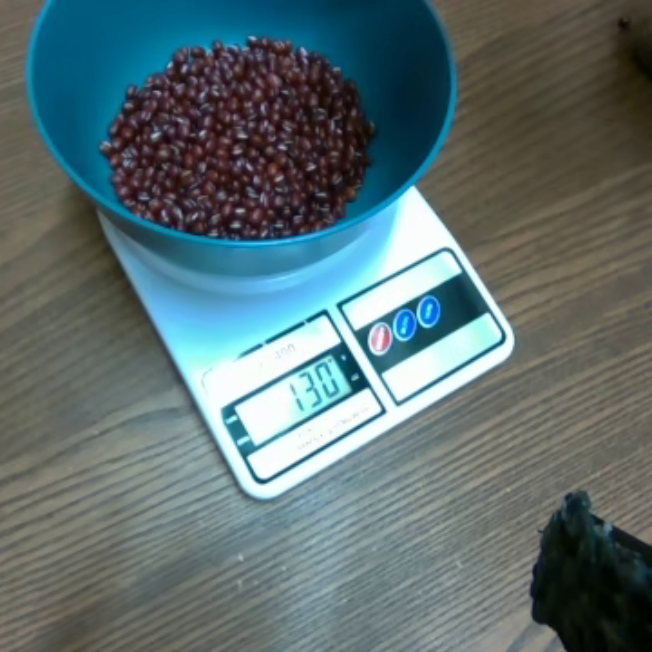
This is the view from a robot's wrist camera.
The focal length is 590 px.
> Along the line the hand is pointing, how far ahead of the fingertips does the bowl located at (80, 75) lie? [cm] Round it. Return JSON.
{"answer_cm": 21}
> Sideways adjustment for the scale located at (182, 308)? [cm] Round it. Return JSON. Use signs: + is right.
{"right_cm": -4}
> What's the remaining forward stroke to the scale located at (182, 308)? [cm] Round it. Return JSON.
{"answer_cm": 18}
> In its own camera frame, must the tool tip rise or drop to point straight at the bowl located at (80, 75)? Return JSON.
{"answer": "up"}
